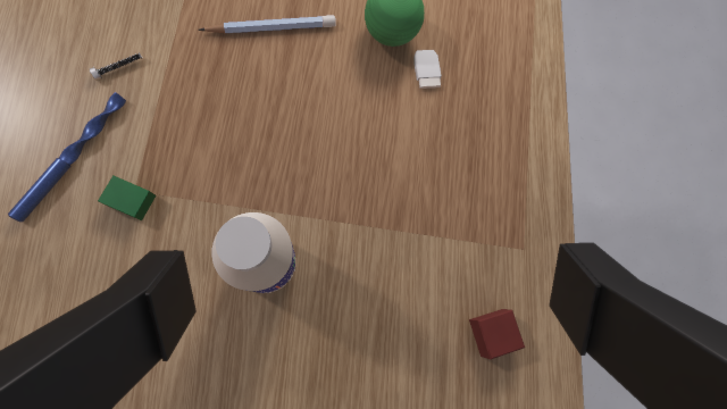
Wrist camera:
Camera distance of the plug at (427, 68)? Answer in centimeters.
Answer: 42.8 centimeters.
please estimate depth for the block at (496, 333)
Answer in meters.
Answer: 0.365 meters.
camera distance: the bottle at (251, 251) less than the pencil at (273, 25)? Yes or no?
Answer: Yes.
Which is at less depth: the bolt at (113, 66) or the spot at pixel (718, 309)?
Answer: The bolt at (113, 66).
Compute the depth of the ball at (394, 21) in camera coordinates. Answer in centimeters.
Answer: 39.0 centimeters.
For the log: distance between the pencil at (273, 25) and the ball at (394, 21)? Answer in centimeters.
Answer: 11.7 centimeters.
